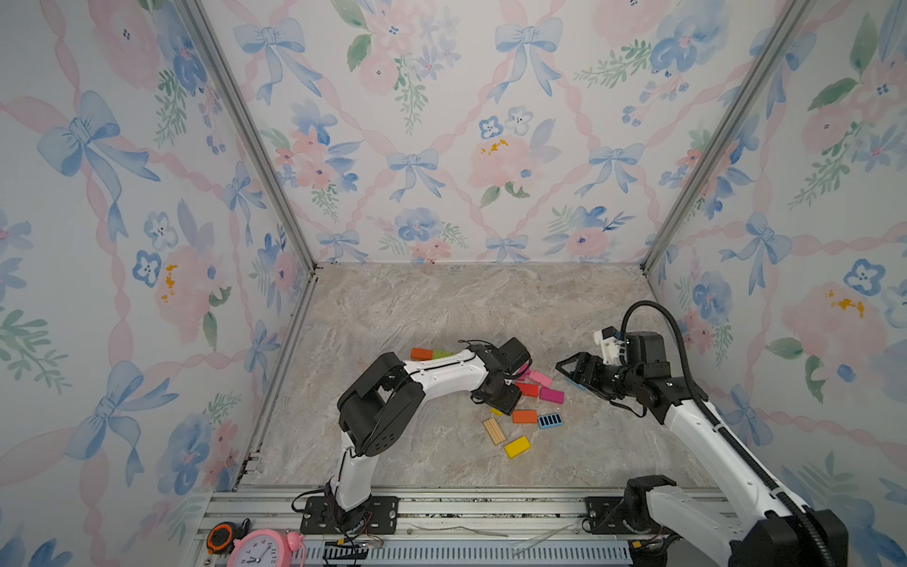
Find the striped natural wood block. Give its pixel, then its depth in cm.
(495, 433), 86.1 cm
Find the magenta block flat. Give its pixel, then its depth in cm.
(547, 393), 93.5 cm
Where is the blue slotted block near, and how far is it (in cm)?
(554, 420), 88.2 cm
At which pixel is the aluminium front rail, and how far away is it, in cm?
(546, 520), 76.8 cm
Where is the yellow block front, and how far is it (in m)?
(522, 444), 0.852 m
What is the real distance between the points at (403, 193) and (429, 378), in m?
0.70
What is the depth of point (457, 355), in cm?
63.8
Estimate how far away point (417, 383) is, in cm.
51.7
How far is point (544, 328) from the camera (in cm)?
107.5
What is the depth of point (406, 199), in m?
1.07
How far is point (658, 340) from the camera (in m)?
0.64
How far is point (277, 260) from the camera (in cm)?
106.8
